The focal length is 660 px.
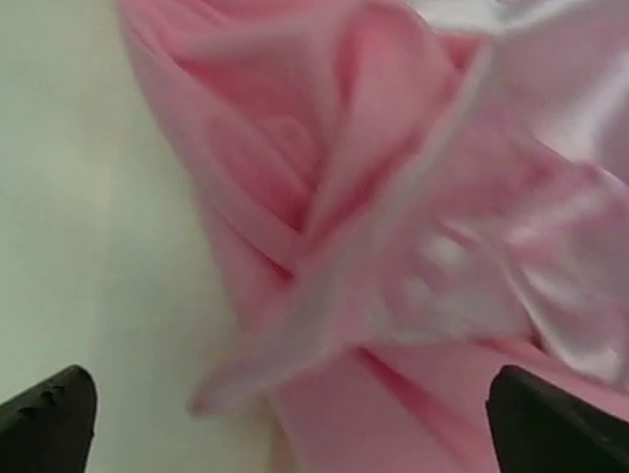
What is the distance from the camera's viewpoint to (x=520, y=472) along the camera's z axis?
12.8 cm

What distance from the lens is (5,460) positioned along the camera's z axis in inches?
3.91

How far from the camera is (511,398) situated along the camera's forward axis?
0.133m

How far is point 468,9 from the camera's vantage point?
0.308 meters
